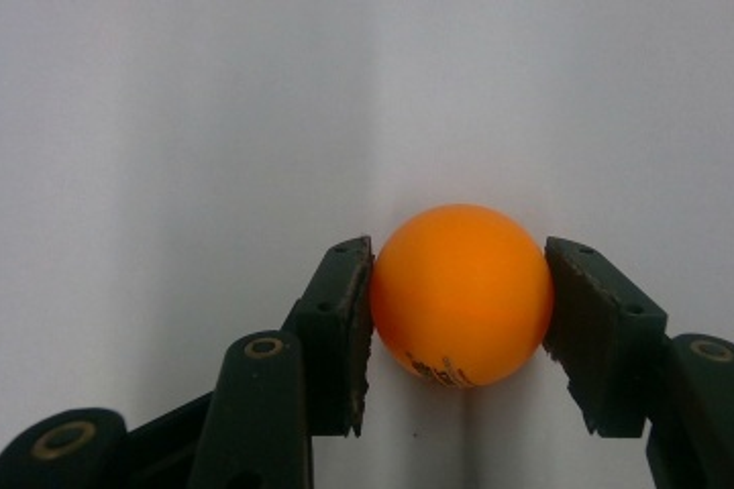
Q1. Let's figure out how wide the orange ball is. Answer in cm.
A1. ~3.5 cm

Q2. What's the range from the camera to the orange ball, in cm?
A2. ~7.4 cm

